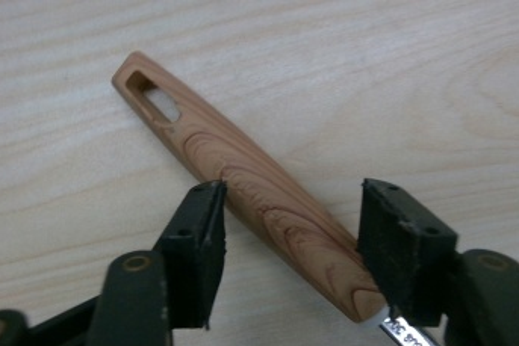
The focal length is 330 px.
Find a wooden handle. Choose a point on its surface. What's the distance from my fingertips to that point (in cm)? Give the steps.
Where the fingertips would meet: at (294, 203), depth: about 11.4 cm
Wooden handle: at (248, 185), depth: about 10.3 cm
Forward = object depth - fingertip depth = 10.3 - 11.4 = -1.1 cm
Right of the fingertips: about -1.5 cm
Down from the fingertips: about -0.6 cm
Distance = sqrt(forward^2 + right^2 + down^2) = sqrt((-1.1)^2 + (-1.5)^2 + (-0.6)^2) = 2.0 cm
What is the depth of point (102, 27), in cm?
12.1
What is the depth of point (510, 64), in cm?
12.6
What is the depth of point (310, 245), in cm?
9.6
